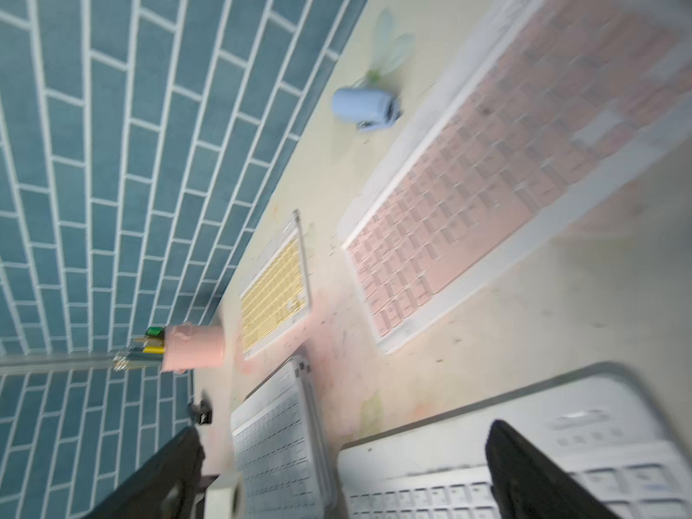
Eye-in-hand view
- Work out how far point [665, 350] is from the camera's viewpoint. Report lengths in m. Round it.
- In this image, the depth of point [665, 350] is roughly 0.13 metres.
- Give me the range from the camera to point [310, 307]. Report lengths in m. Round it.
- Along the camera's viewing axis, point [310, 307] is 0.37 metres out.
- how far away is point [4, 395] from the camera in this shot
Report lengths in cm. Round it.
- In camera coordinates, point [4, 395] has a depth of 66 centimetres.
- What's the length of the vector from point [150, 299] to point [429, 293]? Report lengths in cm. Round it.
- The actual distance between point [150, 299] and point [429, 293] is close to 72 centimetres.
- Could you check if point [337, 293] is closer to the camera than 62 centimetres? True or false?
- True
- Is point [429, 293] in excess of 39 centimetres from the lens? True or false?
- False
